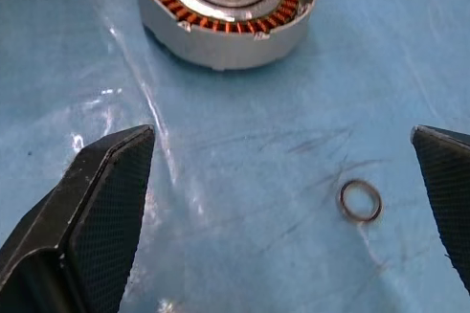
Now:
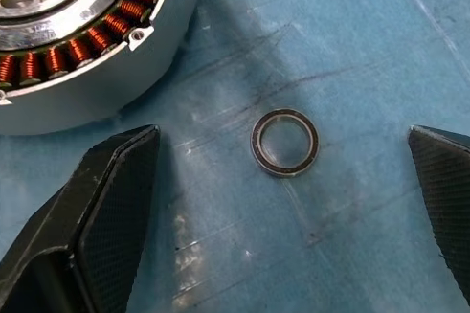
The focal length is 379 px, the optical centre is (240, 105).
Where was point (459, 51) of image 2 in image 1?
hidden
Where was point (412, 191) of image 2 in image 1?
[440, 245]
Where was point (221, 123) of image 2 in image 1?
[317, 183]
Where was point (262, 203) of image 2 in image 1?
[345, 240]
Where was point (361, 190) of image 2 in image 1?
[408, 240]
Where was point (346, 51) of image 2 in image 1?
[395, 146]
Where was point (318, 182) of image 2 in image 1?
[380, 231]
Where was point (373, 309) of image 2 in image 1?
out of view
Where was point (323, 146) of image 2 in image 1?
[384, 208]
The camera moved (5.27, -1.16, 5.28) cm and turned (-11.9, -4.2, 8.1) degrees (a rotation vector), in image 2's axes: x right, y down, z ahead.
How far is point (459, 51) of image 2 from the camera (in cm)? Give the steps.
In image 1: hidden, so can't triangulate
Estimated depth ≈ 12.5 cm
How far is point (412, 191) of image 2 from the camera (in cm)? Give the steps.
In image 1: (440, 245)
Lens distortion: small
Without the rotation = (440, 245) rotated by (11.9, 4.2, -8.1) degrees = (479, 134)
Disparity in x = 479 - 412 = 67 px
Pixels from centre = 479 - 240 = 239 px
Depth = (focal length * move right - pixels from centre * move ahead) / disparity = (379 * 5.27 - 239 * 5.28) / 67 = (1997.33 - 1261.92) / 67 = 735.41 / 67 = 11.0 cm
